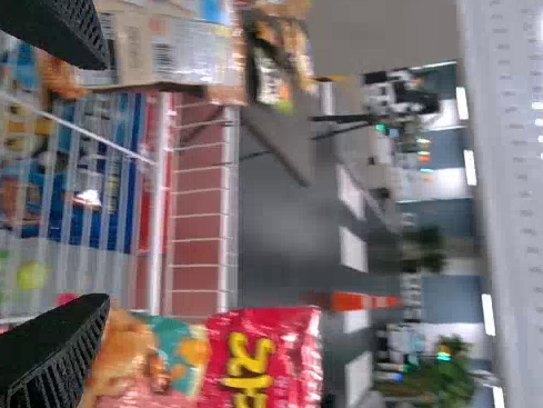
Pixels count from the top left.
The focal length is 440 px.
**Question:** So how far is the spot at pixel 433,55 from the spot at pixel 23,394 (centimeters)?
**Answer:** About 239.3 cm.

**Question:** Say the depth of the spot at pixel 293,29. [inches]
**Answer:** About 64.8 in.

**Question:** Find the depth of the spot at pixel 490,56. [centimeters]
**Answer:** About 40.6 cm.

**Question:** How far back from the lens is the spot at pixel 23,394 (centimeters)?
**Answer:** About 9.8 cm.

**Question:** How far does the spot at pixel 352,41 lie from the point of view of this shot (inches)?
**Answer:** About 86.1 in.

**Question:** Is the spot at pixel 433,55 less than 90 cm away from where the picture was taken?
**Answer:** No.

